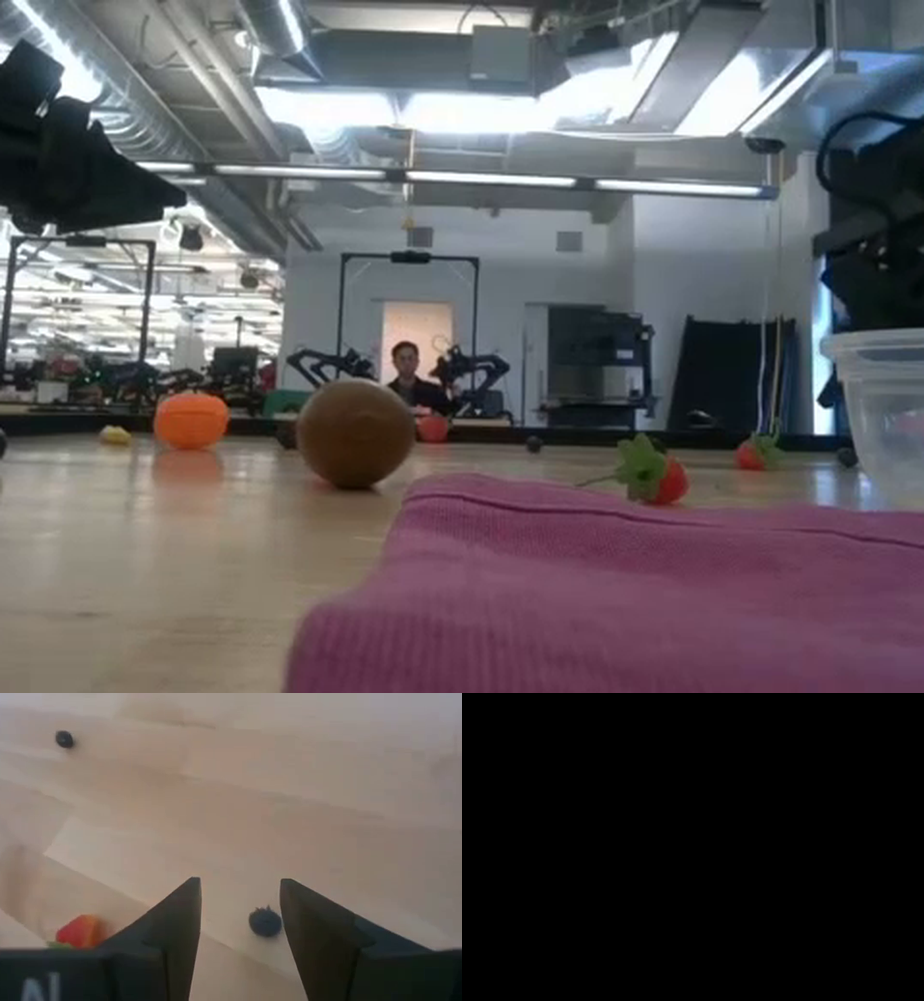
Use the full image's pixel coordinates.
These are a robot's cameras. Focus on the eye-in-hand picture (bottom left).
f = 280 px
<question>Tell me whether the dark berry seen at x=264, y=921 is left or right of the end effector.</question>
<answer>right</answer>
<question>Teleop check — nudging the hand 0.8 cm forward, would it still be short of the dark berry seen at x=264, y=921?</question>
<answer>yep</answer>
